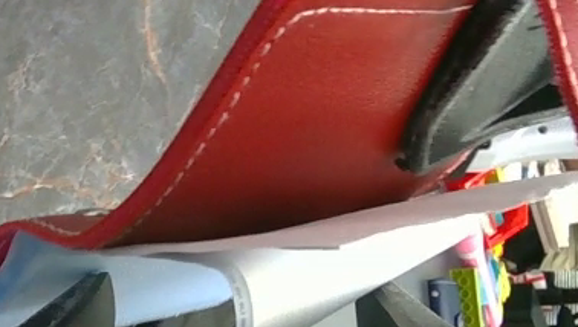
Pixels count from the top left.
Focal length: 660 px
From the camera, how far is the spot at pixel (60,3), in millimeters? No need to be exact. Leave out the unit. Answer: 353
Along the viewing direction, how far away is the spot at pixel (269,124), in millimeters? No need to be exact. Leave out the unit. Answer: 94
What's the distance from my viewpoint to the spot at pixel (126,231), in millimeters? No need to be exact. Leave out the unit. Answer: 101
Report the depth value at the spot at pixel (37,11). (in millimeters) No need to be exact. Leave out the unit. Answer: 337
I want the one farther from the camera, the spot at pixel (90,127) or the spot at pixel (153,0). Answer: spot at pixel (153,0)
